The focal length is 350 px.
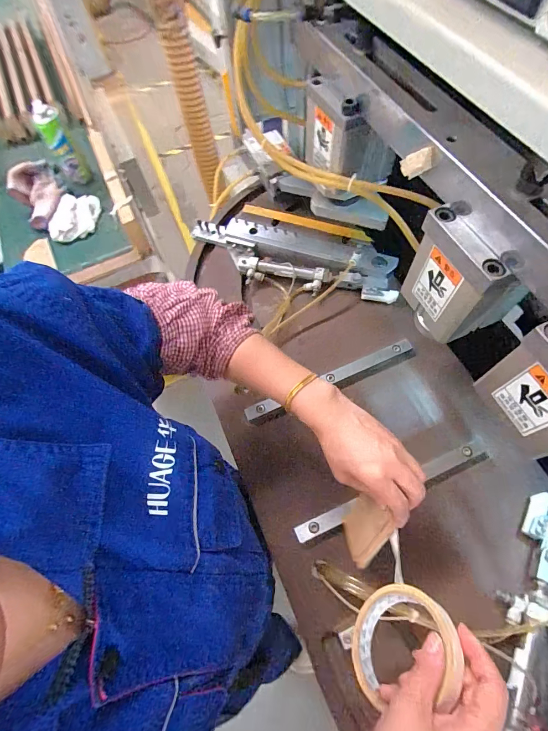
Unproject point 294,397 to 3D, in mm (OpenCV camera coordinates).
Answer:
(22, 34, 378)

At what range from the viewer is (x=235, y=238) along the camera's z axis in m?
0.664

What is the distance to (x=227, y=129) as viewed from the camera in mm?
2223

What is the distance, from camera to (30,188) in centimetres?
90.0

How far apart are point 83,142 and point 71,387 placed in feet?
3.359

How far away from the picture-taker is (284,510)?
0.506 metres

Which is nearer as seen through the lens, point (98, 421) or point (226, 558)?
point (98, 421)

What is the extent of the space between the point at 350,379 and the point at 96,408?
1.308ft

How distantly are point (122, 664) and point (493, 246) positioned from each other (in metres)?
0.426

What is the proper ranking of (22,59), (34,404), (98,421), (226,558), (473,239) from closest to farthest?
(34,404) → (98,421) → (226,558) → (473,239) → (22,59)

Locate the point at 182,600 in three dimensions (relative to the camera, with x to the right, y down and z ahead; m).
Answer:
(-0.066, 0.169, 0.253)

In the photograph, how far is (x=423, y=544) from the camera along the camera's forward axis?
49.1 centimetres

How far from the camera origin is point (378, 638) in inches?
16.52

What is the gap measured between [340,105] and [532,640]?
65.8 centimetres

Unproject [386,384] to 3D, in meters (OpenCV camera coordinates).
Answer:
(0.176, 0.029, 0.548)

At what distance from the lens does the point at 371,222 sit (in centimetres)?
57.3

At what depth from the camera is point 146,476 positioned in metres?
0.264

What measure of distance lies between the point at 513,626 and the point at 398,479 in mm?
245

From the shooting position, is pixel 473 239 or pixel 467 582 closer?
pixel 473 239

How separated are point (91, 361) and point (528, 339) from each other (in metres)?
0.350

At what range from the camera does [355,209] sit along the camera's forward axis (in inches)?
22.24

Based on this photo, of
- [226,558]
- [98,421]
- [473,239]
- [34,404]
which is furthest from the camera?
[473,239]

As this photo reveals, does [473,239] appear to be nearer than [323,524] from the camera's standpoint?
Yes
